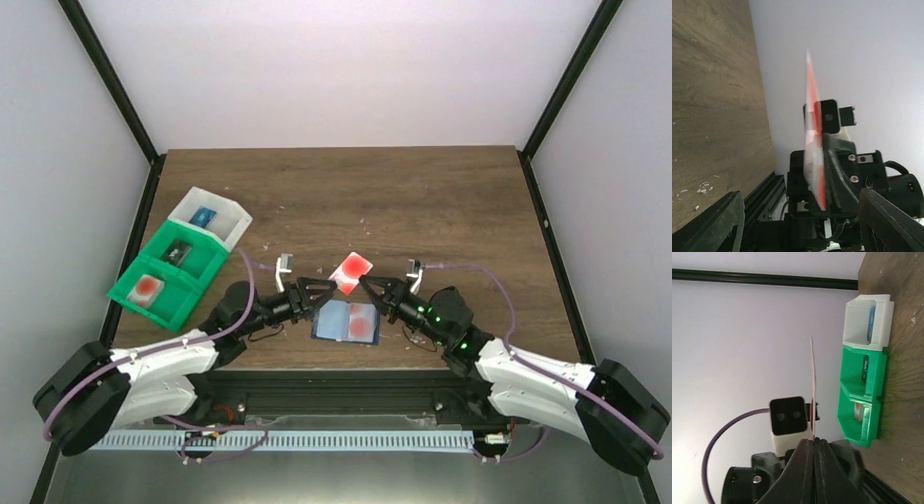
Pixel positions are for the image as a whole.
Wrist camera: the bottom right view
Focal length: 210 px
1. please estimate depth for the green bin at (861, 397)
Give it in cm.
Around 48.9cm.
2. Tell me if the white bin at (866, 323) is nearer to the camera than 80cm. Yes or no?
Yes
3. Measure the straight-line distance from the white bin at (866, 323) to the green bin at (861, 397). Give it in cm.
About 24.0cm, straight-line.
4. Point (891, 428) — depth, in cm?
44.1cm from the camera.
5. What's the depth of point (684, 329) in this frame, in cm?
I'd say 80.1cm.
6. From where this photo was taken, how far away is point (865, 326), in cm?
It's 59.7cm away.
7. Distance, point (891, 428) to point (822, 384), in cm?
My estimate is 35.4cm.
